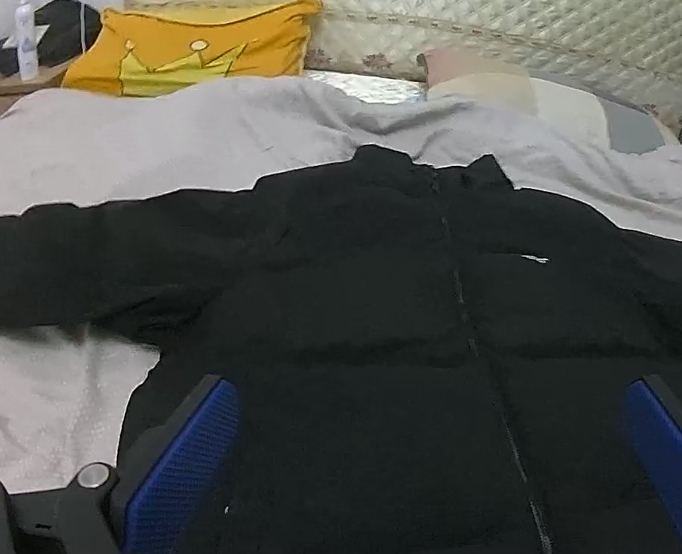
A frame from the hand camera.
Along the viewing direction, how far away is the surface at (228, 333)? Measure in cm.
Somewhere near 37.3 centimetres.

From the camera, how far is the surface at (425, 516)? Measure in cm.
Approximately 25.4 centimetres.

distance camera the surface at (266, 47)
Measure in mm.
915 millimetres or so.

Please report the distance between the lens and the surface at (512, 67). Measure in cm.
91.5 centimetres.

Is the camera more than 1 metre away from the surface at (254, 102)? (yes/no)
no

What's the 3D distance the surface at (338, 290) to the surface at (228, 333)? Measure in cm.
I get 10.8 centimetres.

